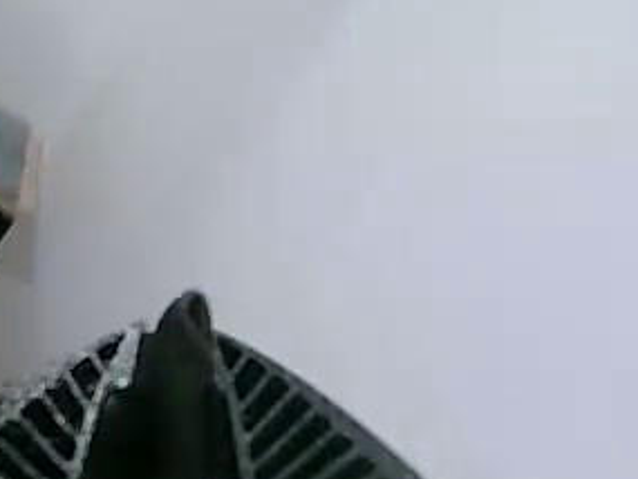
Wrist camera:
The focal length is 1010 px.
(1) Looking at this photo, what's the depth of the spot at pixel (567, 258)?
(1) 160.2 centimetres
(2) 80.4 centimetres
Solution: (2)
(2) Which sits closer to the camera, the spot at pixel (592, 106) or the spot at pixel (247, 92), in this frame?
(1) the spot at pixel (592, 106)
(2) the spot at pixel (247, 92)
Solution: (1)
(3) camera distance: the spot at pixel (99, 260) less than the spot at pixel (607, 48)?
(1) Yes
(2) No
Solution: (2)
(4) Can you tell if the spot at pixel (507, 368) is closer to the camera than the spot at pixel (247, 213)?
(1) No
(2) Yes
Solution: (2)
(5) I need the actual distance from the spot at pixel (247, 213) to the spot at pixel (567, 258), not the on-screen one.
(1) 46.7 centimetres
(2) 92.9 centimetres
(3) 11.8 centimetres
(4) 23.4 centimetres
Solution: (1)
